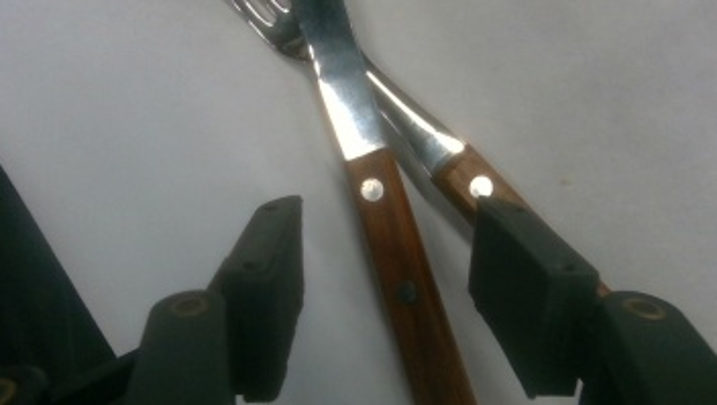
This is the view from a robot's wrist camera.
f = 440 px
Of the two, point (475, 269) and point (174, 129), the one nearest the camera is point (475, 269).
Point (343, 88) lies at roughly 12.0 cm from the camera.
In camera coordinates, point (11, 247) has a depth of 12.9 cm.
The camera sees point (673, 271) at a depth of 12.6 cm.
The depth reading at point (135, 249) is 12.8 cm.
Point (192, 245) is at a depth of 12.8 cm.
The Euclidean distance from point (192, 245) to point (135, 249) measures 1.7 cm.
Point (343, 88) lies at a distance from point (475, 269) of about 5.9 cm.
